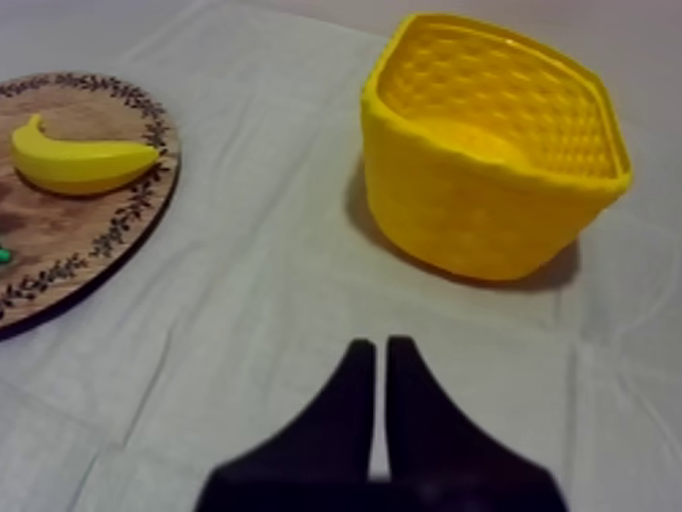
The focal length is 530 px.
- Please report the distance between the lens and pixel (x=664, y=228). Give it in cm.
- ~43.4 cm
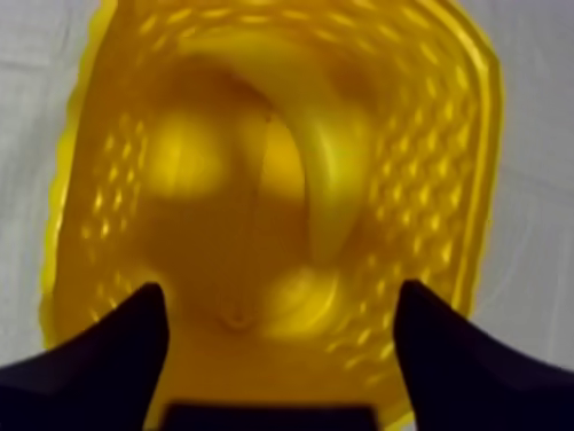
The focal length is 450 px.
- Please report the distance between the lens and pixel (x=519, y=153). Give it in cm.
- ~30.1 cm
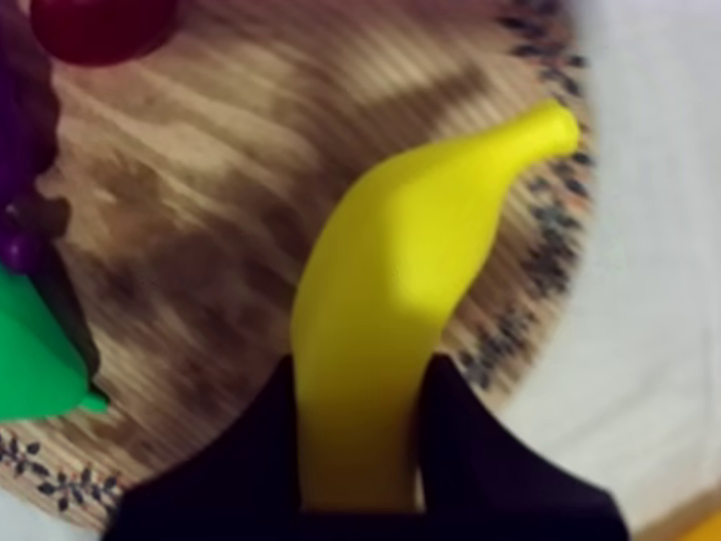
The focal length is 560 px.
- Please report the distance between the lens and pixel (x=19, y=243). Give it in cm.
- ~14.9 cm
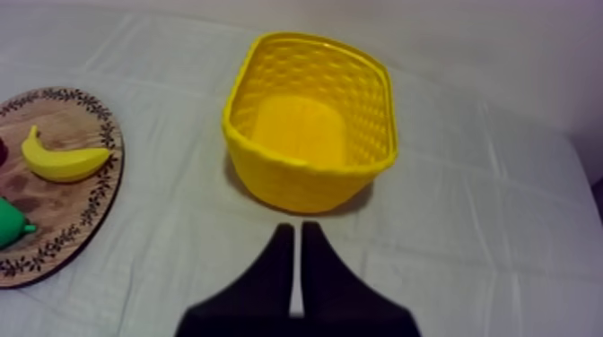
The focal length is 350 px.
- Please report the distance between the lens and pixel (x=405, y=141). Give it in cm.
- ~50.7 cm
